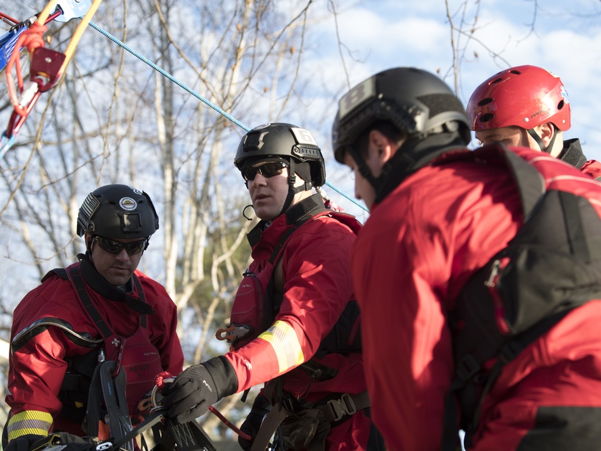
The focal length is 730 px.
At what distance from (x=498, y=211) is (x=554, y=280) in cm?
26

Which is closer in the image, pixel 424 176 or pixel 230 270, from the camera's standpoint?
pixel 424 176

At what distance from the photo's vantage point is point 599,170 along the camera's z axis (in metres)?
4.11

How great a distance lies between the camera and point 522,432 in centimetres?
197

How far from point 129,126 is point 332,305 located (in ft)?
38.1

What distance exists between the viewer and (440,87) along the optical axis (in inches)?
101

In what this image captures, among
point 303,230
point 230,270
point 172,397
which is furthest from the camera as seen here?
point 230,270

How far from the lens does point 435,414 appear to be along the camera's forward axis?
211 centimetres

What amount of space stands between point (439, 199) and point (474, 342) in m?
0.43

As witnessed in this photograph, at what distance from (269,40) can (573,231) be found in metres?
8.01

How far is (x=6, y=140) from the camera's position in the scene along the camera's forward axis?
2959mm

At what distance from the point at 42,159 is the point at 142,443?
42.0 ft

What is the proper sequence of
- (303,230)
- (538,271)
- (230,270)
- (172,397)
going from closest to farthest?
1. (538,271)
2. (172,397)
3. (303,230)
4. (230,270)

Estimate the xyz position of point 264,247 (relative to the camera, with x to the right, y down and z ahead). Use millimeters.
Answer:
(-212, 132, 4332)

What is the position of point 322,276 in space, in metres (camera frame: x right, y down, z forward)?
(0.11, 0.26, 3.67)

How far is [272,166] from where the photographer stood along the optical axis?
434 centimetres

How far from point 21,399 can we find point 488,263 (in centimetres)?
303

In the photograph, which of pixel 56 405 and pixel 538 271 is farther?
pixel 56 405

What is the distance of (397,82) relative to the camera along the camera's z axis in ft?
8.30

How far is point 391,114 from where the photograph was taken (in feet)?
8.08

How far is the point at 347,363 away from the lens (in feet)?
12.8

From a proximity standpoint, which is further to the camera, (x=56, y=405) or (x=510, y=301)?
(x=56, y=405)

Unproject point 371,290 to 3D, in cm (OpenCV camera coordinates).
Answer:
(22, 20, 222)
